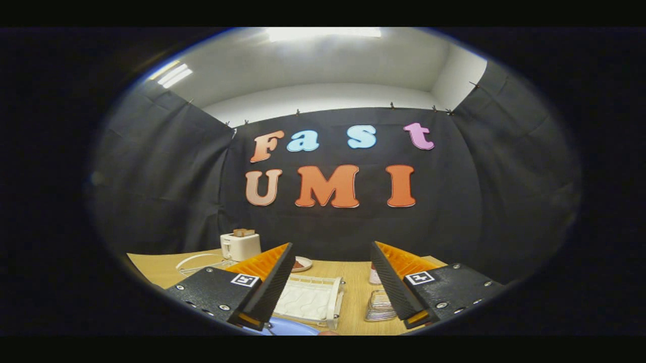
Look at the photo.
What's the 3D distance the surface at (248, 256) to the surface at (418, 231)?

Around 79.7 cm, point to point.

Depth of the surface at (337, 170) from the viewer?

Looks like 82.9 cm.

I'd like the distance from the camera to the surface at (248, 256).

Depth: 61.1 cm.

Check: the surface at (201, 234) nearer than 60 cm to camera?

No

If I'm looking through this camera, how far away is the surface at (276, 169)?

I'd say 90.3 cm.

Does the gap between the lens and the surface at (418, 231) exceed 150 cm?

No

